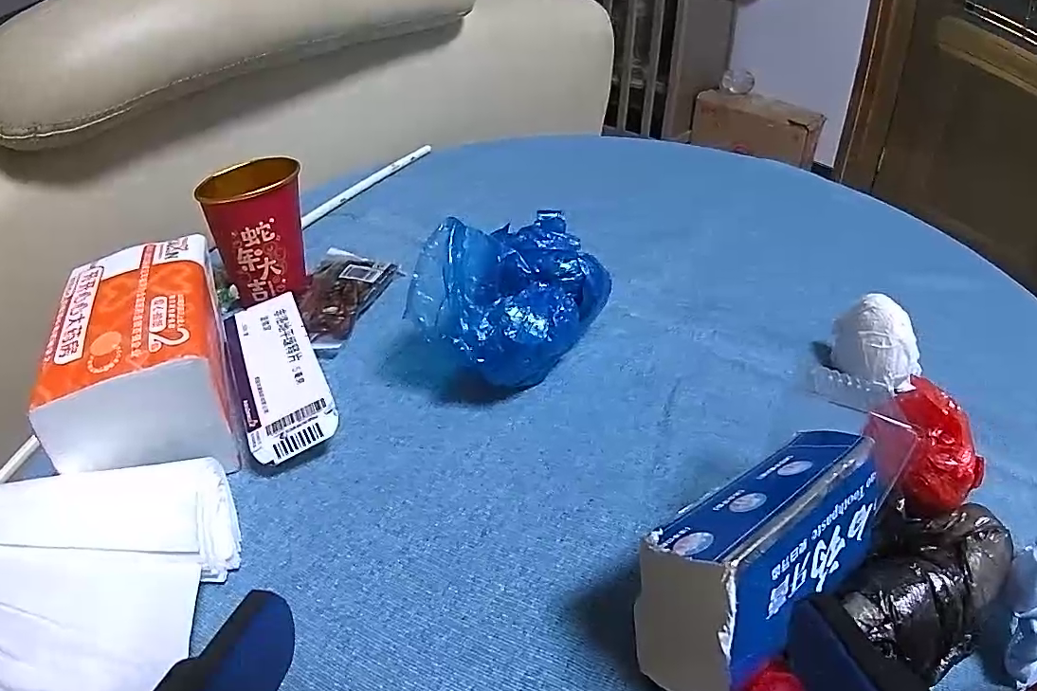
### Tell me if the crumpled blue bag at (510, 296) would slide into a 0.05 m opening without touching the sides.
Nope.

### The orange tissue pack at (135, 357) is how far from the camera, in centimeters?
19.7

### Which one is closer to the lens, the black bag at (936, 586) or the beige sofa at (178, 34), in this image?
black bag

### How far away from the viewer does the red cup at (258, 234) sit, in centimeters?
30.7

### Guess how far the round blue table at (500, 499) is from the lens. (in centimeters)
24.7

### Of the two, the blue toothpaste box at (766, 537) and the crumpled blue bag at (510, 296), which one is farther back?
crumpled blue bag

